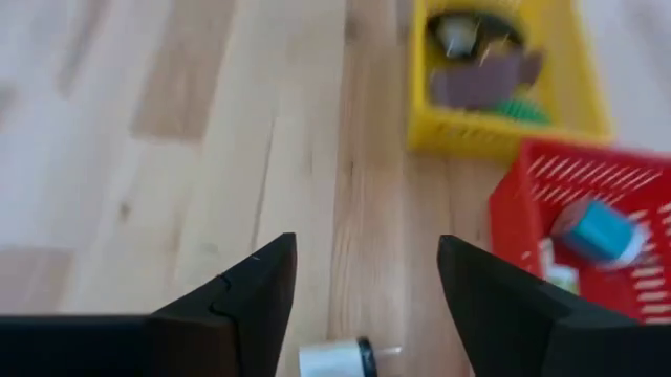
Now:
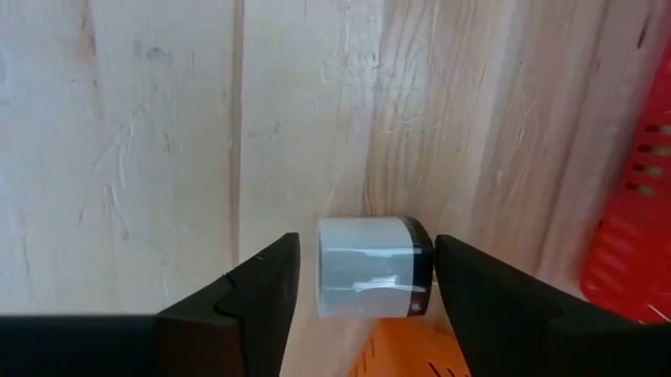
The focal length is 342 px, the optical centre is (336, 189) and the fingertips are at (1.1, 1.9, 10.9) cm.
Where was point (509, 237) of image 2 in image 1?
[439, 360]
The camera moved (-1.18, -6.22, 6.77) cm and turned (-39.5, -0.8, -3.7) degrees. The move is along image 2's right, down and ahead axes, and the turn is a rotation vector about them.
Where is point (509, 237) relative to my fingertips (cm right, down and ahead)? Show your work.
Same point in image 1: (439, 360)
Lens distortion: small
Corrected for the turn = (439, 360) rotated by (39.5, 0.8, 3.7) degrees = (432, 117)
Shift in y = 117 - 237 = -120 px
Pixels from centre = 117 - 189 = -72 px
Depth = (focal length * move down - pixels from centre * move ahead) / shift = (342 * (-6.22) - (-72) * 6.77) / (-120) = (-2127.24 - (-487.44)) / (-120) = -1639.8 / (-120) = 13.7 cm
Right of the camera = (x - centre x) * depth / focal length = (509 - 336) * 13.7 / 342 = 6.9 cm
Down from the camera = (y - centre y) * depth / focal length = (237 - 189) * 13.7 / 342 = 1.9 cm
From the fingertips = (right, down, depth) - fingertips = (6.9, 1.9, 13.7) - (1.1, 1.9, 10.9) = (5.8, 0.0, 2.8) cm
Between the fingers? no
